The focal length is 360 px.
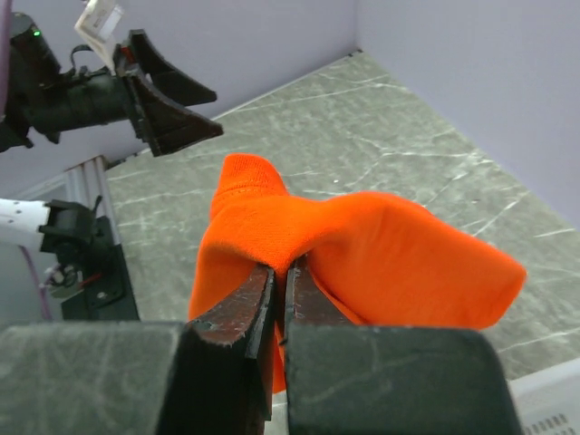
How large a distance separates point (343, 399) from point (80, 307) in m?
0.730

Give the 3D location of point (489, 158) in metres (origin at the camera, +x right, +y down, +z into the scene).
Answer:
(0.369, -0.110, 0.677)

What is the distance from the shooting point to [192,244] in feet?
2.210

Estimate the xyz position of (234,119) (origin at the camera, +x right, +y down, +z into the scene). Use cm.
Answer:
(-15.0, -23.0, 85.0)

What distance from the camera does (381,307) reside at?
0.566 ft

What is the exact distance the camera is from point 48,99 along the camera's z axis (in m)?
0.378

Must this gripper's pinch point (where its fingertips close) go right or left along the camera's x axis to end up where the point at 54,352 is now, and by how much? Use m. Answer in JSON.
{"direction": "left", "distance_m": 0.017}

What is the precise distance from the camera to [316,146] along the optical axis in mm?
760

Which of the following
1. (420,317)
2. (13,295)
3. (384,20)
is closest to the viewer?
(420,317)

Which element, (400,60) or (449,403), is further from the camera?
(400,60)

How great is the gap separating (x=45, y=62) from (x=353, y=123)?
571 millimetres

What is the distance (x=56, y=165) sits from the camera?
32.20 inches

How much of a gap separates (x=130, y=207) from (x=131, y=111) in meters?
0.409

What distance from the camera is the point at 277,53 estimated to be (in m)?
0.868

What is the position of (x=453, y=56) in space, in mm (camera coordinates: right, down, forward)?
(290, -295, 655)

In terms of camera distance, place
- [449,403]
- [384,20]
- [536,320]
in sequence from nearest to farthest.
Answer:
[449,403], [536,320], [384,20]

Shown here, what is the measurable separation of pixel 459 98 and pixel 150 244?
66.3 cm

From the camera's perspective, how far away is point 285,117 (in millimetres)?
824

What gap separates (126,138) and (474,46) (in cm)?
76.2

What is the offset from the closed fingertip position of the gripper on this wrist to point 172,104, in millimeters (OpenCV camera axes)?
(-131, -140, 239)

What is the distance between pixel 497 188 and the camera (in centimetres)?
63.8

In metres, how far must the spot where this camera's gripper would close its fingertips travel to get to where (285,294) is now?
0.052

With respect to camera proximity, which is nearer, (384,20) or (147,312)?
(147,312)

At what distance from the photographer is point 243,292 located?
99 millimetres

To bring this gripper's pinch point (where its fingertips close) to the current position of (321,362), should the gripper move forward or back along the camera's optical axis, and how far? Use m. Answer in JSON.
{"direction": "back", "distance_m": 0.118}

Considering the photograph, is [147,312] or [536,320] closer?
[536,320]

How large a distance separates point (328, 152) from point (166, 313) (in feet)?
1.436
